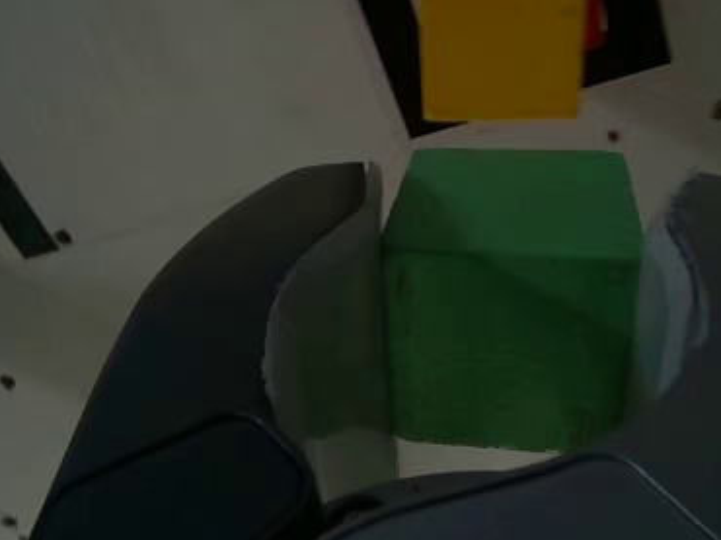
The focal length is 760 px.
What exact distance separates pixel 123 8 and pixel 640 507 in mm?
273

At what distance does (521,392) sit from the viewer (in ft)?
0.362

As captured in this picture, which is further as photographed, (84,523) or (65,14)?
(65,14)

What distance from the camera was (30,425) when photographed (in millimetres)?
415

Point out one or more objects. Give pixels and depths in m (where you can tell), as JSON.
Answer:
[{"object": "green cube", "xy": [511, 303], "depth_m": 0.105}, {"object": "yellow cube", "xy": [501, 32]}]

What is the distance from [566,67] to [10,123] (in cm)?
22.8

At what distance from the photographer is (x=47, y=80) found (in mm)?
301

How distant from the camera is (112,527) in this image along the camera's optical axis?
66 millimetres

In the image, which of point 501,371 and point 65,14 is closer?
point 501,371

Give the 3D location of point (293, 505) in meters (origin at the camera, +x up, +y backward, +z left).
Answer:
(-0.020, -0.065, 0.006)

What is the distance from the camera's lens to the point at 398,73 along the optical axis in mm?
277

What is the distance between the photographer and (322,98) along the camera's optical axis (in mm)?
287

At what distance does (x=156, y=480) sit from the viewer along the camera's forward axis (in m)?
0.069

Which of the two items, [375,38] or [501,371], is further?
[375,38]

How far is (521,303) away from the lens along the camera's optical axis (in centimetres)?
10.4

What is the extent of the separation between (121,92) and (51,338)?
0.464 ft

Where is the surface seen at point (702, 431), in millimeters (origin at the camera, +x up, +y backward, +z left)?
(-13, -62, -28)
